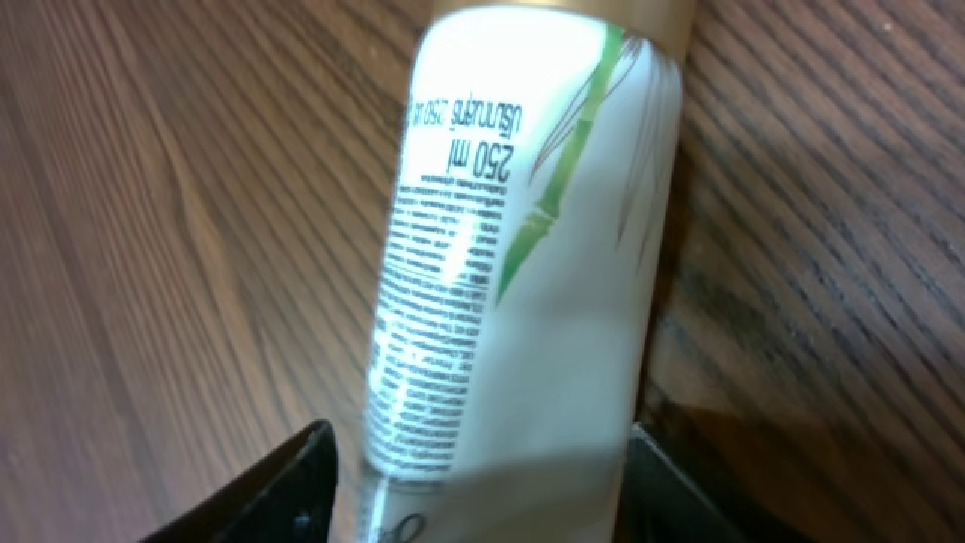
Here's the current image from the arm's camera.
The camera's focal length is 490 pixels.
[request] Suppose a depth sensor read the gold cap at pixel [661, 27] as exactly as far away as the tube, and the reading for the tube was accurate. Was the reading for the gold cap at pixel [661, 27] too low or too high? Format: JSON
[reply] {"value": "too low"}
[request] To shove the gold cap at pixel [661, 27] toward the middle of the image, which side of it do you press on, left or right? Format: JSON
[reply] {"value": "right"}
